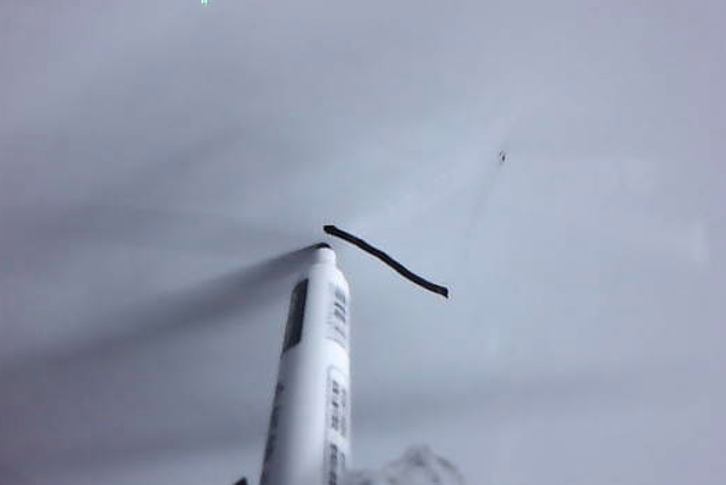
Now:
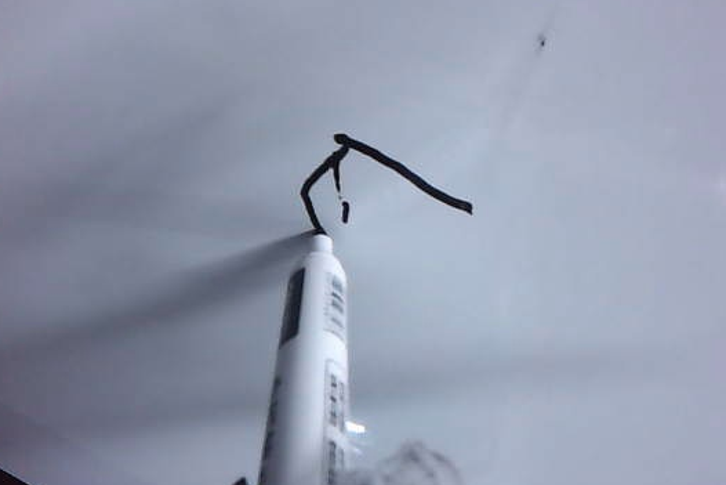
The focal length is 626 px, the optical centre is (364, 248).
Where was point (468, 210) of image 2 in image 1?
[444, 294]
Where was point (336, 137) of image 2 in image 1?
[325, 227]
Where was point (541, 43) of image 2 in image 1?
[502, 158]
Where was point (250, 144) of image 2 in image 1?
[248, 231]
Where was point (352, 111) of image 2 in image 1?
[340, 206]
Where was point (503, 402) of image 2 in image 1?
[480, 467]
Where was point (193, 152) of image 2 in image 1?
[196, 237]
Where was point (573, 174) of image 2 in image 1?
[534, 266]
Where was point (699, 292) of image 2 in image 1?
[649, 370]
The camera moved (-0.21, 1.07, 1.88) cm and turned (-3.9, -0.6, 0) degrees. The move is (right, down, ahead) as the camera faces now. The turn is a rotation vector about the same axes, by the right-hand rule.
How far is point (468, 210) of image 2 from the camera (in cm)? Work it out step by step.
Same point in image 1: (444, 294)
Lens distortion: small
Corrected for the turn = (444, 294) rotated by (3.9, 0.6, 0) degrees = (450, 251)
Disparity in y = 251 − 210 = 41 px
Pixels from centre = 251 − 248 = 3 px
Depth = (focal length × move down − pixels from centre × move ahead) / disparity = (626 × 1.07 − 3 × 1.88) / 41 = (669.82 − 5.64) / 41 = 664.18 / 41 = 16.2 cm
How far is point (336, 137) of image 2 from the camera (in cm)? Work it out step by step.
Same point in image 1: (325, 227)
Lens distortion: small
Corrected for the turn = (325, 227) rotated by (3.9, 0.6, 0) degrees = (331, 184)
Disparity in y = 184 − 137 = 47 px
Pixels from centre = 184 − 248 = -64 px
Depth = (focal length × move down − pixels from centre × move ahead) / disparity = (626 × 1.07 − (-64) × 1.88) / 47 = (669.82 − (-120.32)) / 47 = 790.14 / 47 = 16.8 cm
